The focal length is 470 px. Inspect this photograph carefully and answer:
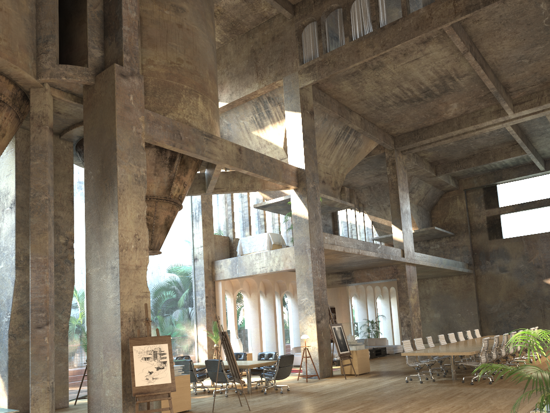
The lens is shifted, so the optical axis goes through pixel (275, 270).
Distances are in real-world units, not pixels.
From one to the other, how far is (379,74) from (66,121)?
9.65m

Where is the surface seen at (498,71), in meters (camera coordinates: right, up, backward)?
(7.29, 6.48, -15.39)

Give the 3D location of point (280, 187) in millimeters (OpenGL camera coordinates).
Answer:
(155, 2495, -14299)

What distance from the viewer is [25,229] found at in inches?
410

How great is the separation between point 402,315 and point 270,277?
18.8ft

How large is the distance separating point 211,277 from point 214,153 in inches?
247

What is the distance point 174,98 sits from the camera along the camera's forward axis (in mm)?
10986

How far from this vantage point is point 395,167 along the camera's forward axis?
20.3 meters

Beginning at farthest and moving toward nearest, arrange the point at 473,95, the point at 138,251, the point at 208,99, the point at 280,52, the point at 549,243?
1. the point at 549,243
2. the point at 473,95
3. the point at 280,52
4. the point at 208,99
5. the point at 138,251

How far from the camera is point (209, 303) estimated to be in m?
16.8

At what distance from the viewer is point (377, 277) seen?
67.3 ft

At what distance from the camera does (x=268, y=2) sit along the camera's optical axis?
555 inches

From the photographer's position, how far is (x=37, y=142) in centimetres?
883

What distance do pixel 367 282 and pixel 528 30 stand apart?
11177mm

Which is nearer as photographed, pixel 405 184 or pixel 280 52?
pixel 280 52

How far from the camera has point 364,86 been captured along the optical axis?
15826 millimetres

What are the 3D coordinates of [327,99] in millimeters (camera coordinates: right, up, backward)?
(1818, 5858, -16223)

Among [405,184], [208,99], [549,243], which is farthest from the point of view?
[549,243]

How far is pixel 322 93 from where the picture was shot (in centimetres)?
1598

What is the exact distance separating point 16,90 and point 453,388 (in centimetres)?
1064

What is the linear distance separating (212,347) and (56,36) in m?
10.7

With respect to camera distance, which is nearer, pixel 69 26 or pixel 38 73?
pixel 38 73

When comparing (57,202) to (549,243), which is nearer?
(57,202)
